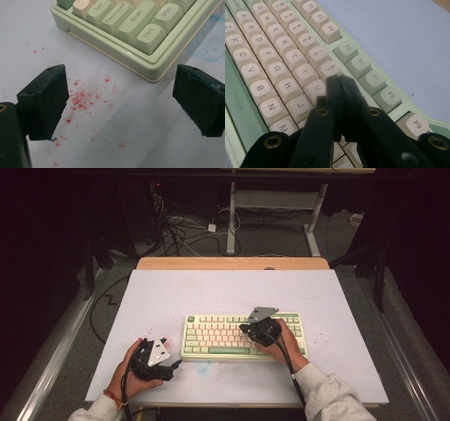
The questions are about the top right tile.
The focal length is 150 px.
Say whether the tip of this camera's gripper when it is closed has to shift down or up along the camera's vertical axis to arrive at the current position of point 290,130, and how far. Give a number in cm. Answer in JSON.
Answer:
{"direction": "down", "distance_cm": 2.6}

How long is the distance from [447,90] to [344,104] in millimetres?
173

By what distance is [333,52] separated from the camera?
0.15 metres

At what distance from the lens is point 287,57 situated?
133 mm

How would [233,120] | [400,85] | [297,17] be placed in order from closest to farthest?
[233,120] → [297,17] → [400,85]

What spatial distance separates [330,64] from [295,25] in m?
0.06

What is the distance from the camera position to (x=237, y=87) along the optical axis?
113 mm

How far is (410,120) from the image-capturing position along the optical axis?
11.9cm

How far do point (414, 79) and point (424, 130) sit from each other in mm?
92

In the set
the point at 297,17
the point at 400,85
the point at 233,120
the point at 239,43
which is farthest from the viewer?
the point at 400,85

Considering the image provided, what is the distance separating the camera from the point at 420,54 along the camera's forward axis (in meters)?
0.22

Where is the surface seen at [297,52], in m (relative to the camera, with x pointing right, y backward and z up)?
(-0.037, -0.136, 0.029)

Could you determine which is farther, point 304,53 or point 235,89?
point 304,53

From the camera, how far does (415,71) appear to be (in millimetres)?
201

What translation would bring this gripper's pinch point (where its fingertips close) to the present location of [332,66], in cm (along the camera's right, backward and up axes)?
(-0.5, -2.0, 2.2)

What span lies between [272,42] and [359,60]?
85mm

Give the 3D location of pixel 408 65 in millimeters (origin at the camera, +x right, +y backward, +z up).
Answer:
(91, -203, 24)

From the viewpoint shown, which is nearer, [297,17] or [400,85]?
[297,17]

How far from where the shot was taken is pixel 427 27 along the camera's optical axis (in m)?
0.25

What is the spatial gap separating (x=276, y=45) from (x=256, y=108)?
6.2 centimetres

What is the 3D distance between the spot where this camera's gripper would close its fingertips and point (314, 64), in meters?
0.04

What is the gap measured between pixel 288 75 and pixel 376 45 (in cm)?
13.3

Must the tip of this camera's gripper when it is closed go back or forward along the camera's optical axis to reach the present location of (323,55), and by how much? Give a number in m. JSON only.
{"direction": "forward", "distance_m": 0.024}

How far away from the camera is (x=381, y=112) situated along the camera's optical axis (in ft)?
0.24

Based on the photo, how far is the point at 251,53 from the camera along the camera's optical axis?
13.0 centimetres

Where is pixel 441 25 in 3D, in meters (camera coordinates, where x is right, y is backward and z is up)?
(0.170, -0.264, 0.097)
